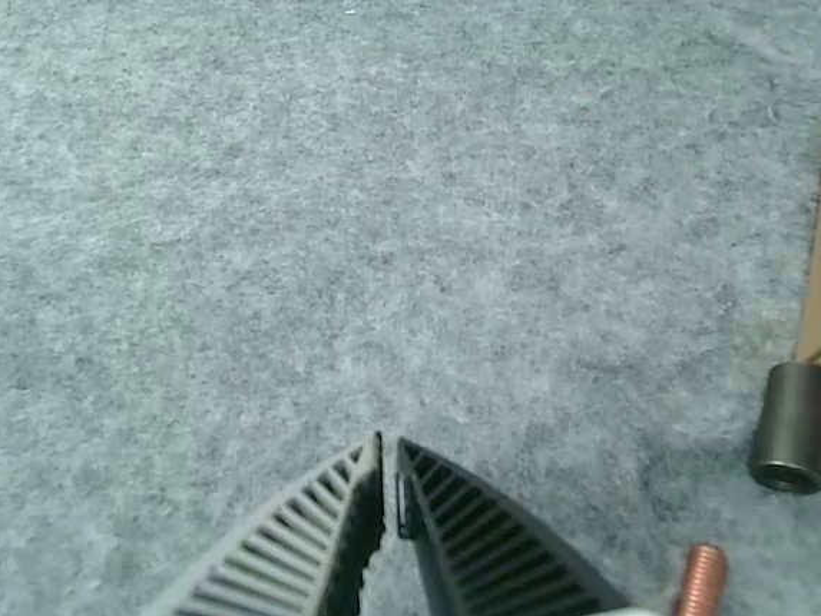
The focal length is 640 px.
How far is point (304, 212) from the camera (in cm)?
22.2
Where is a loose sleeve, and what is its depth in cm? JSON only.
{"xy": [794, 426], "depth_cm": 17.7}
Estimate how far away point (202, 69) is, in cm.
25.5
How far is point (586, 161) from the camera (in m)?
0.232
